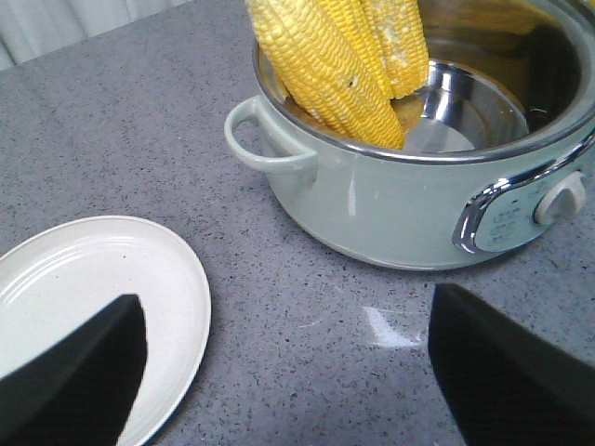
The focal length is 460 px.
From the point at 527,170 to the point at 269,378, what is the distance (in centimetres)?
21.2

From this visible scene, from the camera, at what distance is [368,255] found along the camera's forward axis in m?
0.327

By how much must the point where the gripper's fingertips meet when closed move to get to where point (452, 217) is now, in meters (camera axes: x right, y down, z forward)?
(0.100, -0.021, 0.159)

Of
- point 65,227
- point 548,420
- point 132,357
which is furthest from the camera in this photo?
point 65,227

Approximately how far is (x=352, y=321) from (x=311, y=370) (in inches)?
1.84

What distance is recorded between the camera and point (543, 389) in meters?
0.073

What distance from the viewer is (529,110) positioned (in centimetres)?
37.0

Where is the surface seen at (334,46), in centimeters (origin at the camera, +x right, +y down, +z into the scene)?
(2.8, -9.2, 27.2)

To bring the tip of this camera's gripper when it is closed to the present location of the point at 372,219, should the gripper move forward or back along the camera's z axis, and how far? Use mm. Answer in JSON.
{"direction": "forward", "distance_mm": 177}

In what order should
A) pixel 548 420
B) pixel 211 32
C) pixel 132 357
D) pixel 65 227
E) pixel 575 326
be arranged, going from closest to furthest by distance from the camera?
pixel 548 420
pixel 132 357
pixel 575 326
pixel 65 227
pixel 211 32

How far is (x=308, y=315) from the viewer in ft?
1.136

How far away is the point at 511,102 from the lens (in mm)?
386

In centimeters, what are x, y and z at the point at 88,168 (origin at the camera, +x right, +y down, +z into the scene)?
(-19.8, -3.5, 46.7)

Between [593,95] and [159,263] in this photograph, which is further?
[159,263]

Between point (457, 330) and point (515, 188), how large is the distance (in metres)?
0.185

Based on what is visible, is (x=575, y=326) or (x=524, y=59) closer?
(x=575, y=326)

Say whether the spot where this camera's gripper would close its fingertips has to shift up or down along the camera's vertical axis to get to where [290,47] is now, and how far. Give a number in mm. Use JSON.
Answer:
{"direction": "up", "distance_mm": 119}

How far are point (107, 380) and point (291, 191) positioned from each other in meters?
0.248

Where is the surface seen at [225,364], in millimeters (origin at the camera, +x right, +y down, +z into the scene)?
(-43, 115, 329)

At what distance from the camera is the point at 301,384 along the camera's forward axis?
1.038 feet

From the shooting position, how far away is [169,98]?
1.728 ft

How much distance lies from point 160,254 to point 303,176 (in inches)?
5.70

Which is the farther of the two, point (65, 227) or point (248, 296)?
point (65, 227)

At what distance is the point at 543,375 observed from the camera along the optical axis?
0.076 meters

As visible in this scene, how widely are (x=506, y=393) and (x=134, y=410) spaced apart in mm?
280

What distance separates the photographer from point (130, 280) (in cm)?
37.0

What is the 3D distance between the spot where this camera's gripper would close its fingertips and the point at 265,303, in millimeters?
241
